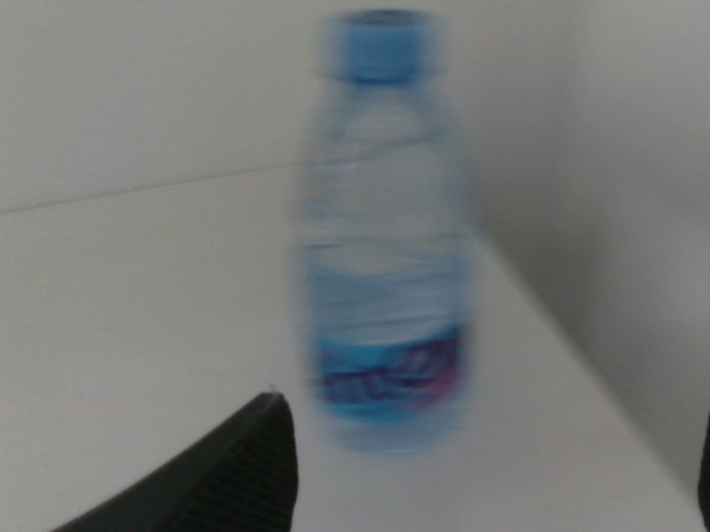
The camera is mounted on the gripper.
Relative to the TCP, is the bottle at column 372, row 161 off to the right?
No
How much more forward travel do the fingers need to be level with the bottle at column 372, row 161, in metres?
Approximately 0.124 m
